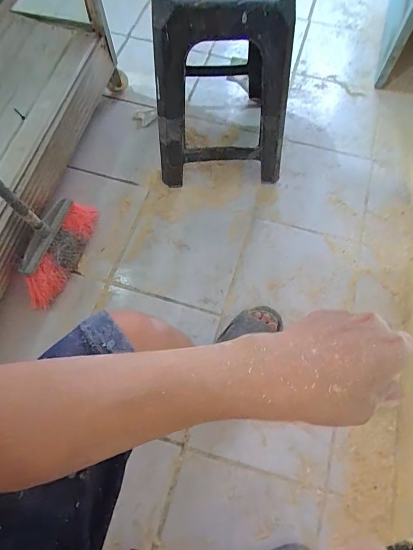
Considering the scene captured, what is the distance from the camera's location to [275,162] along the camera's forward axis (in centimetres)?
96.0

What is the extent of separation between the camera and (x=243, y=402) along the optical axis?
0.673 feet

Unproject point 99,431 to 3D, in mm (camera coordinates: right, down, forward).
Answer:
(-66, 98, 220)

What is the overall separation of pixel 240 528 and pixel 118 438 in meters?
0.614

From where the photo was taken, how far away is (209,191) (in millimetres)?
988

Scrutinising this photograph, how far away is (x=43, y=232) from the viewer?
81.0 centimetres

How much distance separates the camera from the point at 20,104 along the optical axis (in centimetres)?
88.4

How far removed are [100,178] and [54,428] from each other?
3.050 ft

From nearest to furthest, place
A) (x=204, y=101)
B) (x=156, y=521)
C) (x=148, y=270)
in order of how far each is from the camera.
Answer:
(x=156, y=521) < (x=148, y=270) < (x=204, y=101)

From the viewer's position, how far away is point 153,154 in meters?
1.137

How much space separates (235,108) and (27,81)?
61.6 cm

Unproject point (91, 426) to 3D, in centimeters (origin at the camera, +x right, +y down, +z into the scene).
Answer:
(-7.2, 9.5, 22.0)

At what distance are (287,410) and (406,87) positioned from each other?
130.1 cm

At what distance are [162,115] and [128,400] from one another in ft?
2.433

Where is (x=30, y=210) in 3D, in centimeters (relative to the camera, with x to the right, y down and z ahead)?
(-37.6, -13.9, 76.4)

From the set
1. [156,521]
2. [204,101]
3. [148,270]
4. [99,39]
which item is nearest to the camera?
[156,521]

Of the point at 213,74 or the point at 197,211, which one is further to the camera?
the point at 213,74

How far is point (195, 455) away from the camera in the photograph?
2.418 ft

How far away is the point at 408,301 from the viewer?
84.2 centimetres

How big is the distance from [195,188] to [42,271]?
0.461m

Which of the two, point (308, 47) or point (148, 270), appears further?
point (308, 47)

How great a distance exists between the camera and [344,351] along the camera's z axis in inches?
8.82
